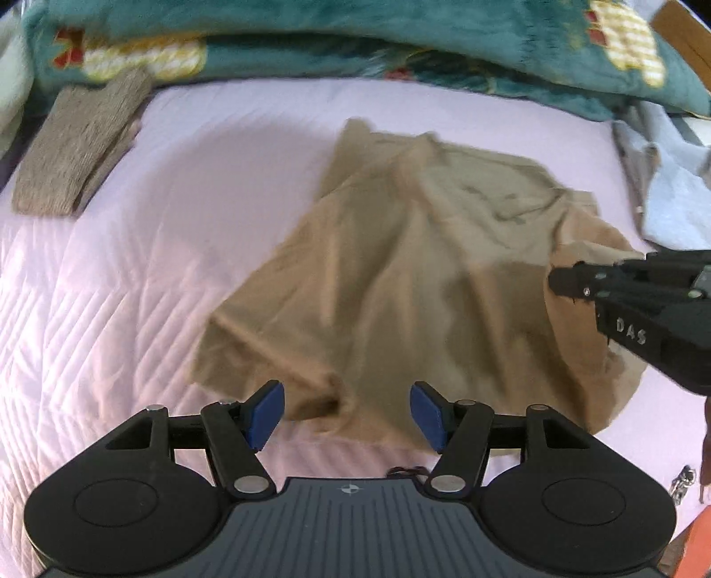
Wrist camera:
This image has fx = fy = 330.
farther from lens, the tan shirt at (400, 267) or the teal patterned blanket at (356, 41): The teal patterned blanket.
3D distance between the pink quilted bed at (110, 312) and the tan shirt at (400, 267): 28 cm.
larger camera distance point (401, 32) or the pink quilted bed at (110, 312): Point (401, 32).
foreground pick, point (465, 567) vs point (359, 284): Point (465, 567).
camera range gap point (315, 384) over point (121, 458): 16 cm.
